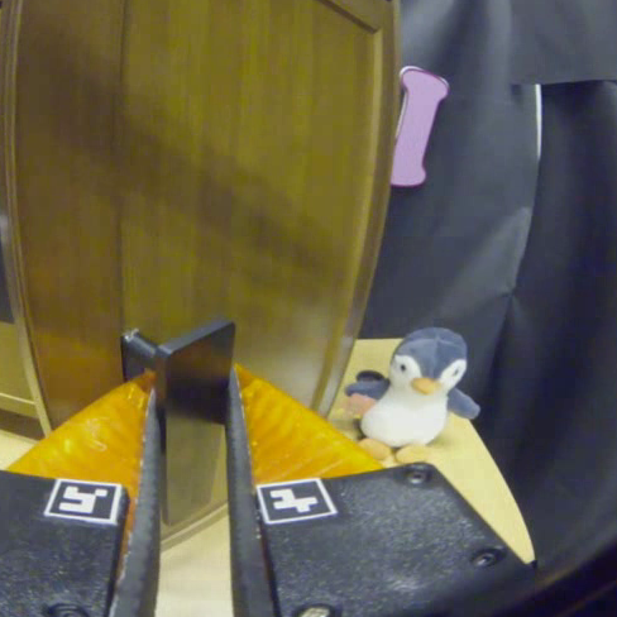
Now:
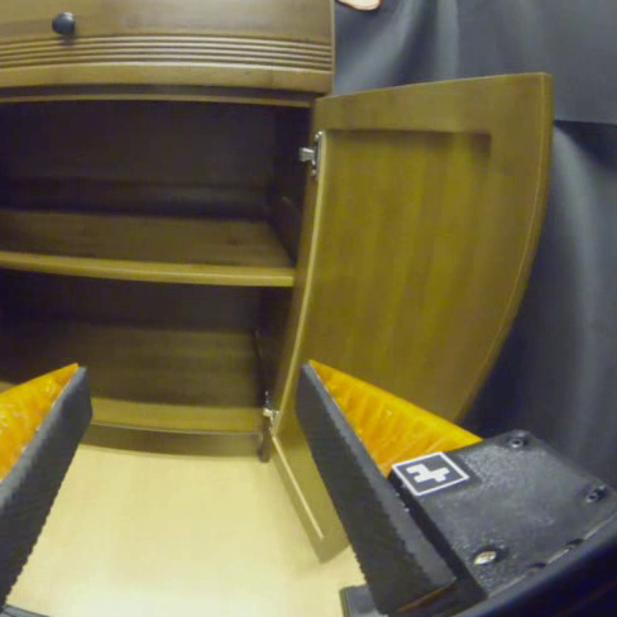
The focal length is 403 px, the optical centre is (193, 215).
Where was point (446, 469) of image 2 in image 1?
on the gripper
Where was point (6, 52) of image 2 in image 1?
out of view
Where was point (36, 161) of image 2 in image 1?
hidden
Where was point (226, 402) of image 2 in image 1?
hidden
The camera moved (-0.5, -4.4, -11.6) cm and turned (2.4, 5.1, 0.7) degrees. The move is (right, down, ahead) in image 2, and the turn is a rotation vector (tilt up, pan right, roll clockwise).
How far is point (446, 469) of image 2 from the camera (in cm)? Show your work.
Match in image 1: it moves with the camera, so can't triangulate
Depth ≈ 6.1 cm
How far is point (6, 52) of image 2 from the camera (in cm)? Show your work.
Match in image 1: out of view, so can't triangulate
Depth ≈ 38.0 cm
